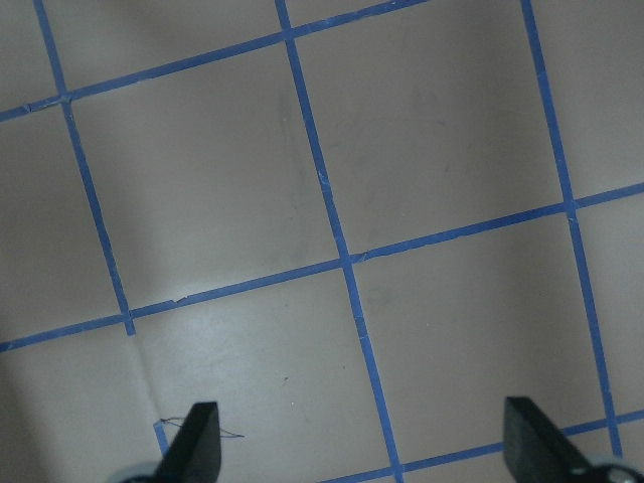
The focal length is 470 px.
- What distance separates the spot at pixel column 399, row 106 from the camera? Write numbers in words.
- Forty-eight centimetres.
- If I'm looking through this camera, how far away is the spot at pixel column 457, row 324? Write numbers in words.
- Fifty centimetres.
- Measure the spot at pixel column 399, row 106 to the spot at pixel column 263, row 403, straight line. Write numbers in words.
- Thirty-five centimetres.
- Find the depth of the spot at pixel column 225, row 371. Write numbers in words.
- Fifty-one centimetres.
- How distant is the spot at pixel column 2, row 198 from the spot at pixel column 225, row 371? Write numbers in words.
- Thirty centimetres.
